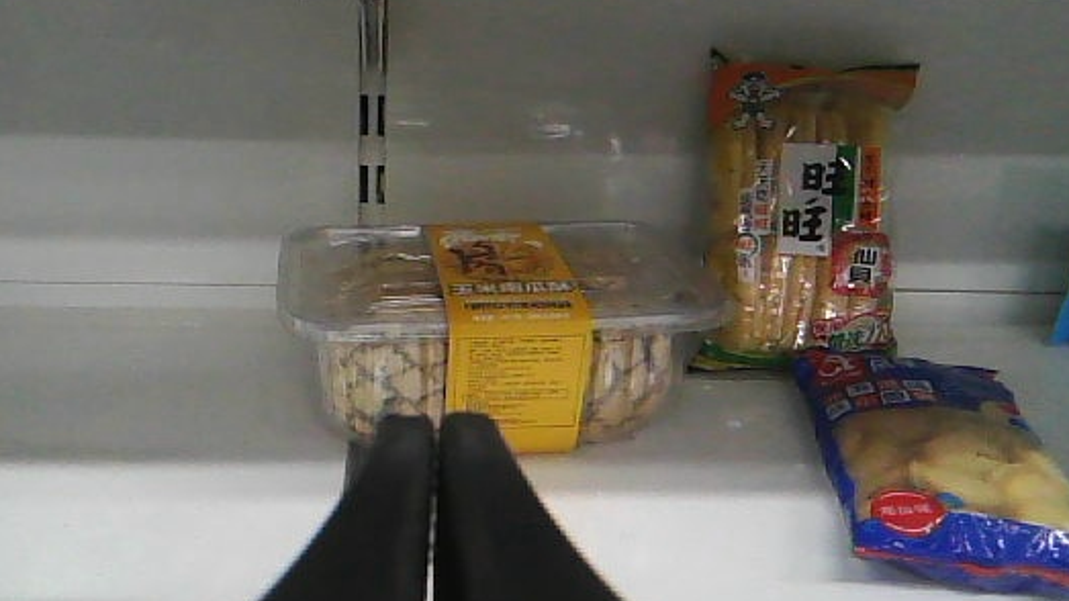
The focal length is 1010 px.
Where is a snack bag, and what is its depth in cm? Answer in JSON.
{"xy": [800, 252], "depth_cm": 63.5}
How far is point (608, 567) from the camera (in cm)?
46.2
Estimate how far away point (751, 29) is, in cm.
66.6
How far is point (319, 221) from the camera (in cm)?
71.3
